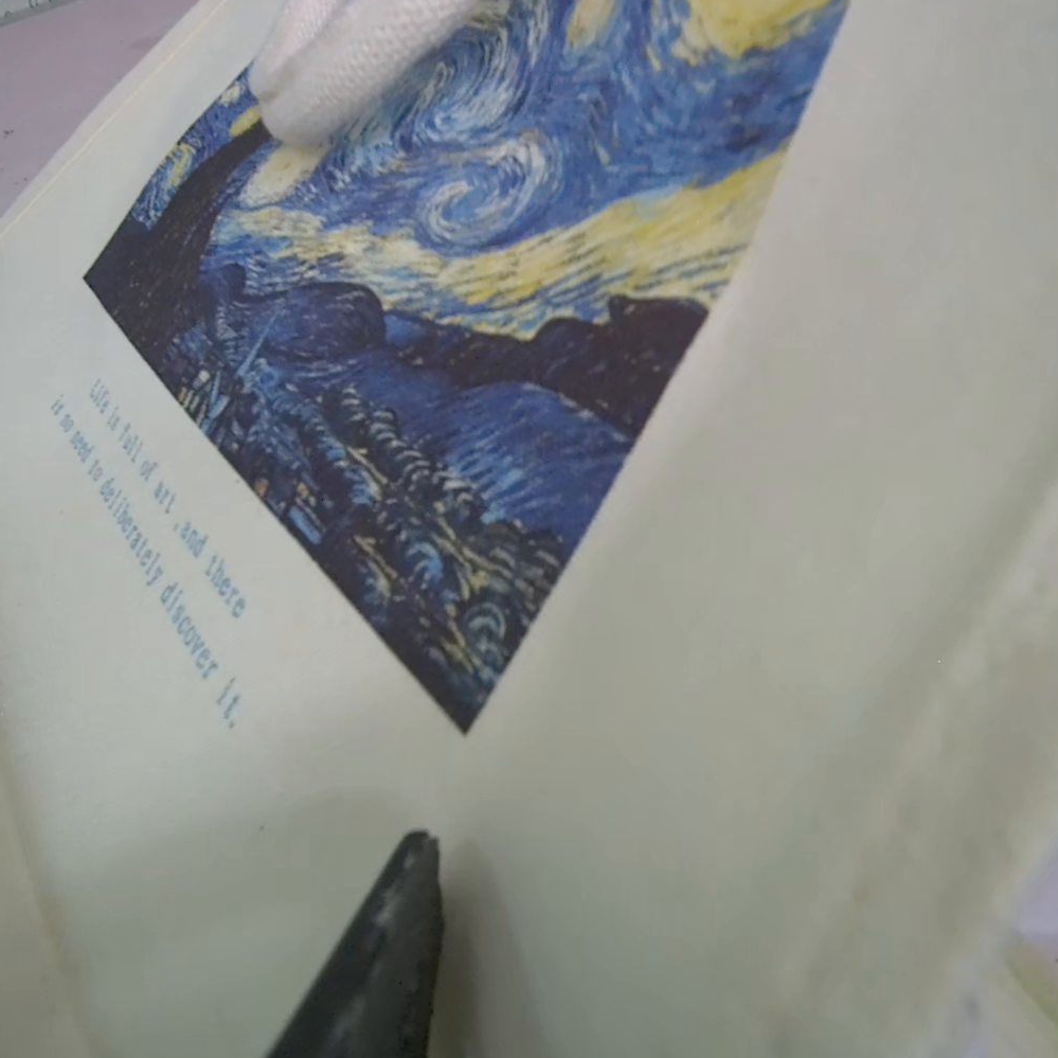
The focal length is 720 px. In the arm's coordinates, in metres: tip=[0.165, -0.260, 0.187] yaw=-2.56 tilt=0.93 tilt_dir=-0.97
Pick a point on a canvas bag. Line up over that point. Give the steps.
Canvas bag: pixel (154, 502)
Spot straight below the gripper: (581, 858)
Gap right in the picture ≈ -0.090 m
Gap up in the picture ≈ 0.067 m
Picture right, in the arm's axes = (cos(yaw), sin(yaw)) = (cos(-2.56), sin(-2.56)) = (-0.836, -0.549)
Picture up, in the arm's axes = (-sin(yaw), cos(yaw)) = (0.549, -0.836)
Move = gap right × picture right + gap up × picture up = -0.090 × (-0.836, -0.549) + 0.067 × (0.549, -0.836) = (0.112, -0.007) m
New position = tip + move = (0.165, -0.260) + (0.112, -0.007) = (0.277, -0.267) m
Distance to move = √(0.112² + (-0.007)²) = 0.112 m
Lined up before moving (within 0.02 m)? 0.112 ≥ 0.02, so no
